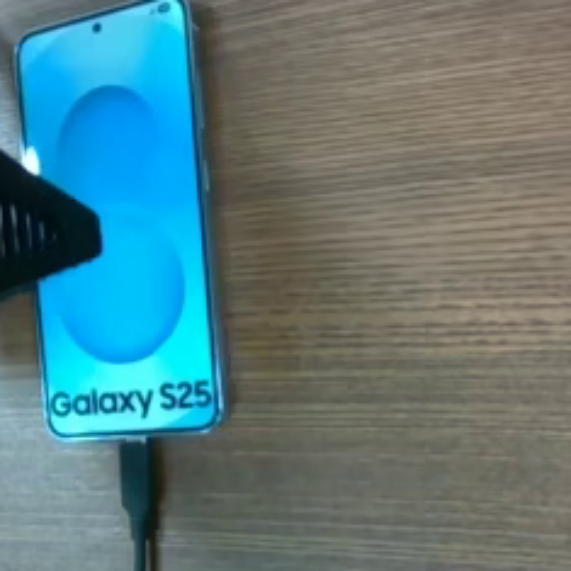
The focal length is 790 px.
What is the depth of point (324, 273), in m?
0.257
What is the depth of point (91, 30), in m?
0.270
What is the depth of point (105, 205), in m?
0.272
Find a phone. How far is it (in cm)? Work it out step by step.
Position in the image: (105, 64)
Endpoints: (102, 13), (138, 432)
Span in pixels = √((138 - 102)² + (432 - 13)²) = 421 px
Actual span ≈ 14.4 cm
Depth = focal length · actual span / span in pixels = 790 · 14.4 / 421 = 27.0 cm
